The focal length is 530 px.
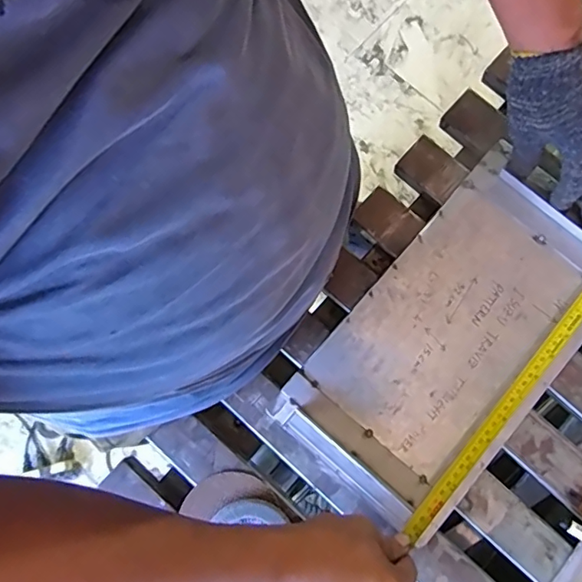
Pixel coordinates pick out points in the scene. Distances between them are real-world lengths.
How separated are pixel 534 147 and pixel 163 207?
1.265ft

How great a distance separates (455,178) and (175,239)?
372 millimetres

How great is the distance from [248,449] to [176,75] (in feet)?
1.314

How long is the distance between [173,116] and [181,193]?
0.036 metres

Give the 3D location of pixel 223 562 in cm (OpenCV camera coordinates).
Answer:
(-4.4, 18.4, 36.8)

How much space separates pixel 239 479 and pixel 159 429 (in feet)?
0.311

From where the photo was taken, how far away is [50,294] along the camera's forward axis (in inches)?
11.00

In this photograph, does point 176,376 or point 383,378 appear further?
point 383,378

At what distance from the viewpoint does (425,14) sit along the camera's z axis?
5.115 ft

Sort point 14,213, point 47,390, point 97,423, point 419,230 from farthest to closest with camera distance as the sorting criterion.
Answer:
point 419,230 → point 97,423 → point 47,390 → point 14,213

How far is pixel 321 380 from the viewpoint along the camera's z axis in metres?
0.535

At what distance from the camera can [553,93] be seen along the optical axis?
1.440 feet

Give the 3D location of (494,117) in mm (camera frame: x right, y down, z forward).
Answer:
(226, -192, 564)

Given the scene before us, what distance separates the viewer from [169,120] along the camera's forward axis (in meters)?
0.269

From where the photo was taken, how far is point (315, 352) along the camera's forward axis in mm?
541

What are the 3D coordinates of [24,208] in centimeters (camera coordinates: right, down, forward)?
(-11.3, -3.6, 25.2)

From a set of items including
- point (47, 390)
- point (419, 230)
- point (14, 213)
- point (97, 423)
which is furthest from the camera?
point (419, 230)

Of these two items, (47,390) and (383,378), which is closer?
(47,390)

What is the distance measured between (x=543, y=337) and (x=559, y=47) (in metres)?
0.269

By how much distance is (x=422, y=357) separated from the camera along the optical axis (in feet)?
1.712

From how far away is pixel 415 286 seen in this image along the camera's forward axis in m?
0.538

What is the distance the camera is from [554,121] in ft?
1.476

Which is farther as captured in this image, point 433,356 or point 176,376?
point 433,356
